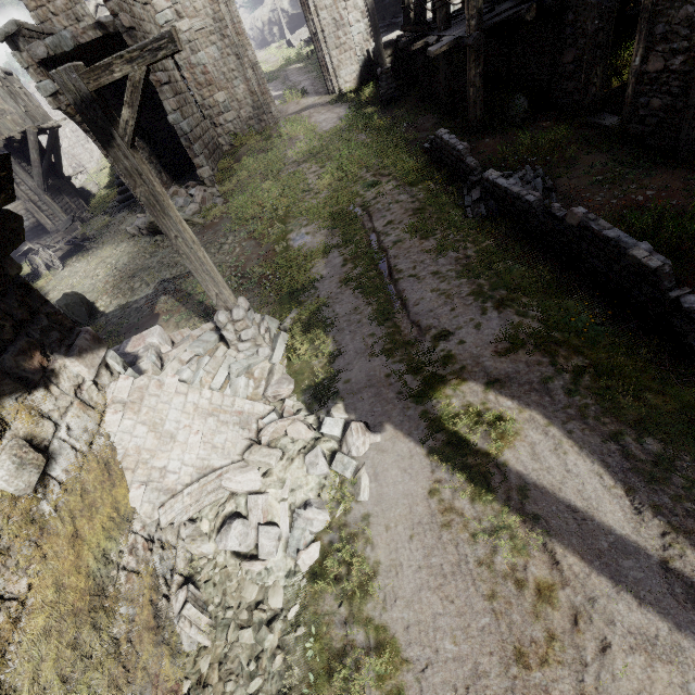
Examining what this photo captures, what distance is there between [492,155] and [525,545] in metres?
9.45

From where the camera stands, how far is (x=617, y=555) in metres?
3.23

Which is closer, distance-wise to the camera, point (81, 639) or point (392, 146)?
point (81, 639)

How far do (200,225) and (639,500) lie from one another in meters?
14.2

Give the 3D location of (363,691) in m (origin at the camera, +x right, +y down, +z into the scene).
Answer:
(0.15, 3.17, 3.20)

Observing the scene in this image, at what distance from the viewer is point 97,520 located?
3.62 meters

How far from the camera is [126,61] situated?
158 inches

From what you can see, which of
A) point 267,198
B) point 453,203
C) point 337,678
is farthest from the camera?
point 267,198

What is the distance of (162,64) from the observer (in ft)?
46.6

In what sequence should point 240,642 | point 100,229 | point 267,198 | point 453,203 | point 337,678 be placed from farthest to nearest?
point 100,229, point 267,198, point 453,203, point 240,642, point 337,678

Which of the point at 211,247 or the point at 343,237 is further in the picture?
the point at 211,247

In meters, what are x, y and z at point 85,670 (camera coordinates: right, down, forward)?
(-2.22, 2.74, 2.95)

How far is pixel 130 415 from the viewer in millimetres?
4500

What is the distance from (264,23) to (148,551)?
62839 mm

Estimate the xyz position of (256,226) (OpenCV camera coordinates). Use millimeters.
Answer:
(-2864, -3825, 10977)

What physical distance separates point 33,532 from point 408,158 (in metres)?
11.9

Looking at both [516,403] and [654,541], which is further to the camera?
[516,403]

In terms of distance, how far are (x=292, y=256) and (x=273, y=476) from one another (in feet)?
19.6

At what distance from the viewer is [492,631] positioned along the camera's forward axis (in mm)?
3162

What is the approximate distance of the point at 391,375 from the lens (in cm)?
550

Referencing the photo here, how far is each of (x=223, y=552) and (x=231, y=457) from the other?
1198 millimetres

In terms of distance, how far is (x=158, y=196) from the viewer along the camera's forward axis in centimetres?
492

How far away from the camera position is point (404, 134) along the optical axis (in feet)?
39.7
